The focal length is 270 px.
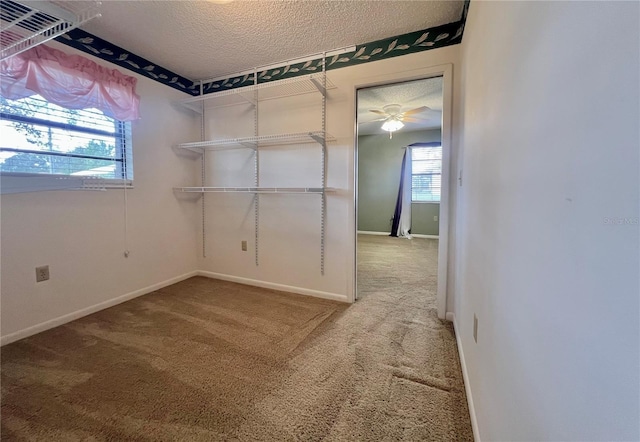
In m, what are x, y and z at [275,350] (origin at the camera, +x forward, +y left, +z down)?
(1.81, 0.30, 0.86)

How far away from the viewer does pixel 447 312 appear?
2256 mm

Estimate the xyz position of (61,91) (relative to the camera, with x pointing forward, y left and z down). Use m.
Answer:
(2.01, 1.92, -0.96)

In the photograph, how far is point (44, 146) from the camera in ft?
6.69

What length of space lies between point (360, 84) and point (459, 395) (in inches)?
94.4

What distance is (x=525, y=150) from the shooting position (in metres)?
0.72

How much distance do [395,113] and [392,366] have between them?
3.65 m

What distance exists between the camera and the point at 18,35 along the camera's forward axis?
1.62 metres

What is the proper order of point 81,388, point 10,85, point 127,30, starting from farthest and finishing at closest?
point 127,30 > point 10,85 > point 81,388

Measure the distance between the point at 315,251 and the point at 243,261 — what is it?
3.09 feet

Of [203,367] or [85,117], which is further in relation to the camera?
[85,117]

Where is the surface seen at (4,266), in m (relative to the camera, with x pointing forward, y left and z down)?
(1.87, 2.18, 0.31)

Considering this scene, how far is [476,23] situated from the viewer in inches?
57.5

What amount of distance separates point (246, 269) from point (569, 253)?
2.99 m

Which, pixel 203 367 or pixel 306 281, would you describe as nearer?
pixel 203 367

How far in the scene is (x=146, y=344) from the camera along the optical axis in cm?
187

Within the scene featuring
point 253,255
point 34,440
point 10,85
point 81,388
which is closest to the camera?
point 34,440

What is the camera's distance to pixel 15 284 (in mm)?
1920

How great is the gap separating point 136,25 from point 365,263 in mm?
3586

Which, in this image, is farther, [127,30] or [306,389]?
[127,30]

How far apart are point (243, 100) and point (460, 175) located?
2.35 metres

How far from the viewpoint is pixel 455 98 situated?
2.15 metres

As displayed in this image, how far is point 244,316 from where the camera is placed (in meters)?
2.30
